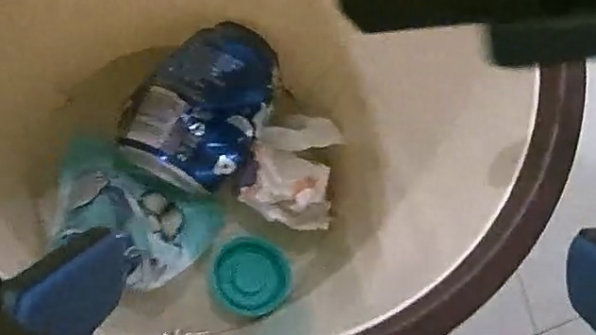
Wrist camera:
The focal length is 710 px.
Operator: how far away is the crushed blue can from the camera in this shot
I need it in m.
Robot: 0.410
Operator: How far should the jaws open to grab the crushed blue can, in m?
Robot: 0.107
